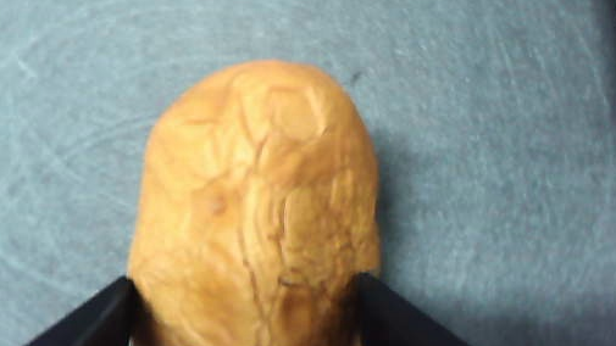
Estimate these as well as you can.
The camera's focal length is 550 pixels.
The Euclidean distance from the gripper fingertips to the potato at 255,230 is 2.6 cm.
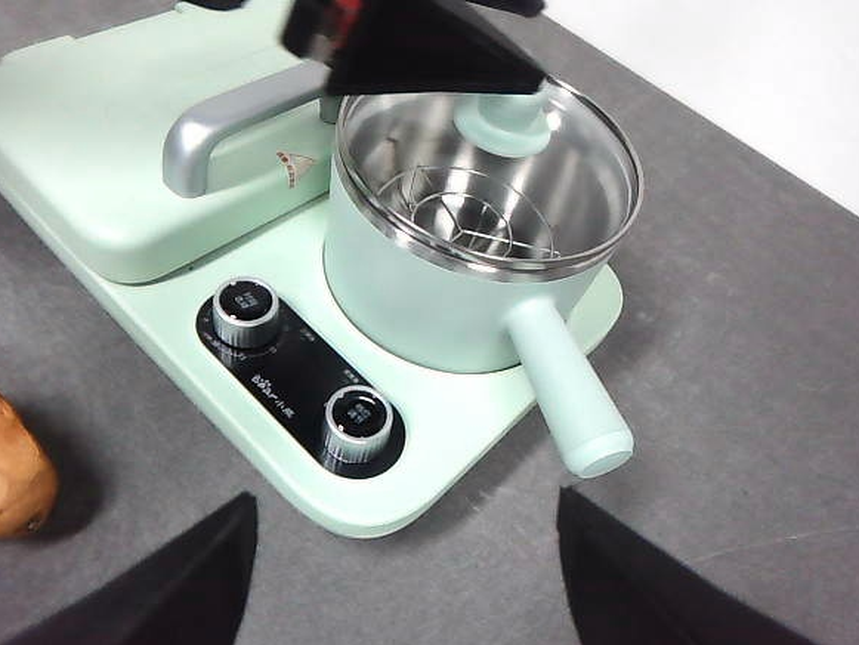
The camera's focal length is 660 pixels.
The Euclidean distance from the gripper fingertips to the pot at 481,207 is 30.0 cm.
